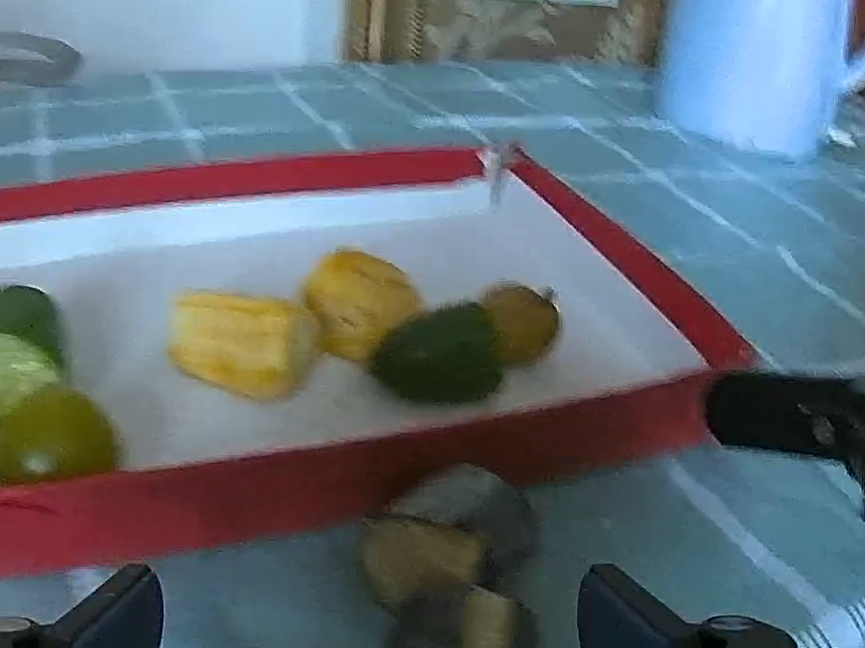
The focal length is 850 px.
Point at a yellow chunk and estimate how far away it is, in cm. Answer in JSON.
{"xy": [245, 346], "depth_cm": 26.2}
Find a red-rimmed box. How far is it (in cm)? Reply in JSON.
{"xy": [107, 245], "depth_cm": 34.4}
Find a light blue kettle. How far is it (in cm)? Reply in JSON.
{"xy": [759, 61], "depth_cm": 56.3}
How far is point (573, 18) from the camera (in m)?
0.817
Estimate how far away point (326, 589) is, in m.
0.207
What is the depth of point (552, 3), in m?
0.801
